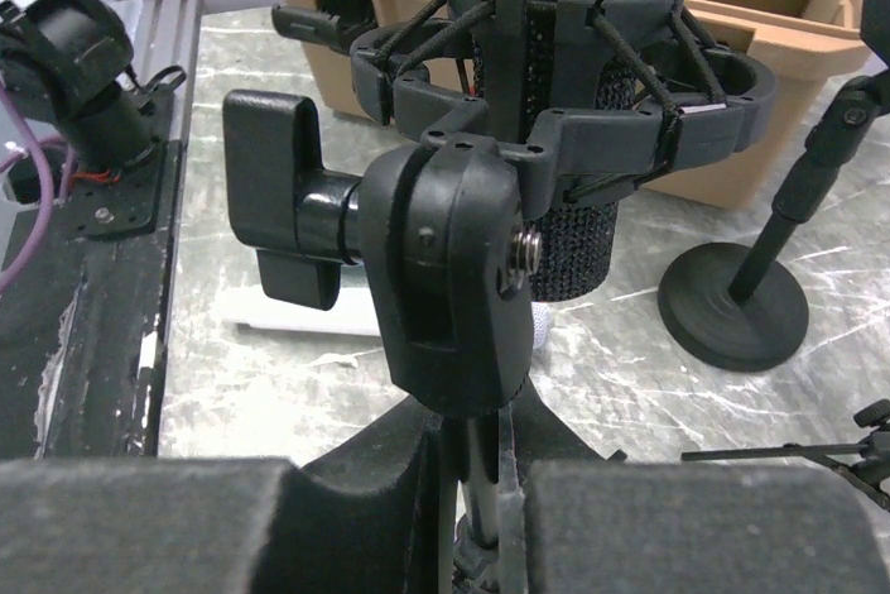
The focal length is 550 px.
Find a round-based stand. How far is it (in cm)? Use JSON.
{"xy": [746, 335], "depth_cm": 39.1}
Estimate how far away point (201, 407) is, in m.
0.376
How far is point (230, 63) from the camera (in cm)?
59.5
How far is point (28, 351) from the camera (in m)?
0.392
